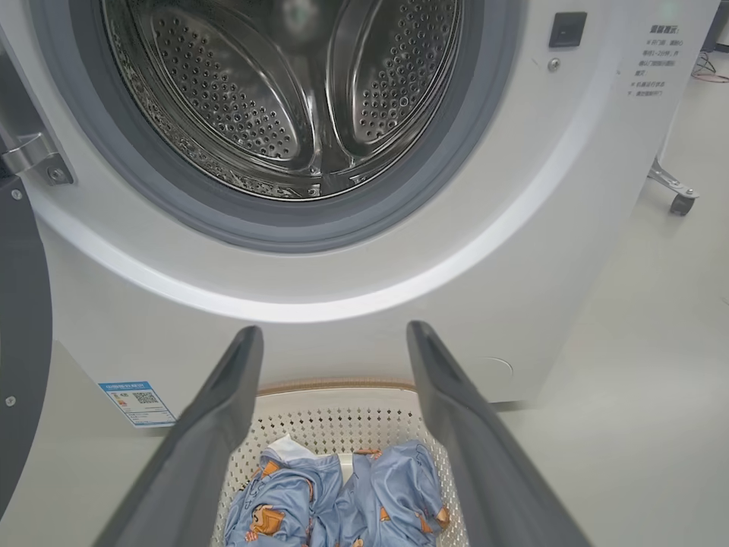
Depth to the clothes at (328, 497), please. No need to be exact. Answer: about 0.43 m
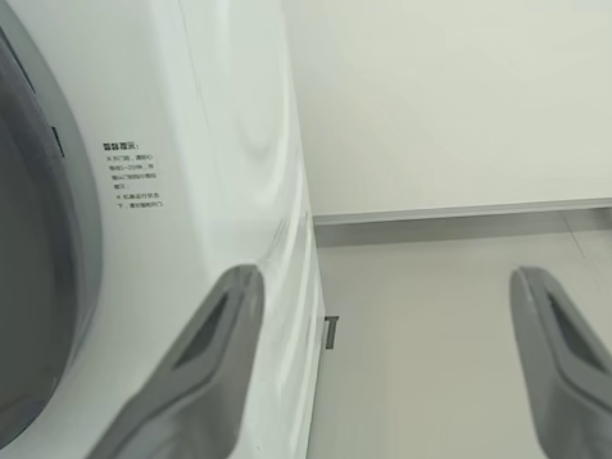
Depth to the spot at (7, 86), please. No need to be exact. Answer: about 0.34 m
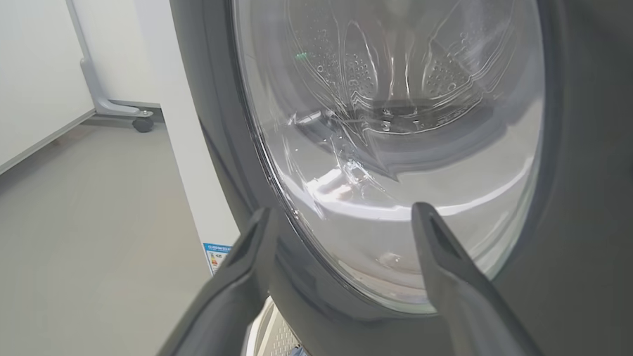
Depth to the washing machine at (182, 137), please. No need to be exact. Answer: about 0.48 m
